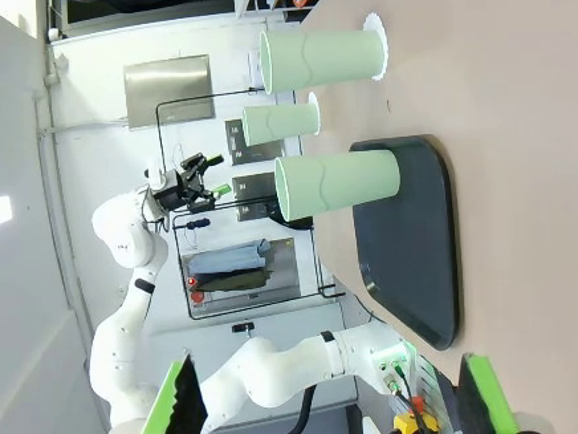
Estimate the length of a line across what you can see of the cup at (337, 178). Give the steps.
True size ≈ 7.0 cm
Edges: (332, 155), (343, 207)
Size in the image = √((343 − 332)² + (207 − 155)²) = 53 px
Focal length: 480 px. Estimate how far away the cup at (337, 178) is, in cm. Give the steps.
Distance from the camera = focal length × true size ÷ size in the image = 480 × 7.0 ÷ 53 = 63.4 cm
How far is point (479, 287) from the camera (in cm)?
49.2
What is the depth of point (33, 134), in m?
3.455
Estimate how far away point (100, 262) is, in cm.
407.9
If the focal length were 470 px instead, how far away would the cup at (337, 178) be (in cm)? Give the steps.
Distance from the camera = focal length × true size ÷ size in the image = 470 × 7.0 ÷ 53 = 62.1 cm
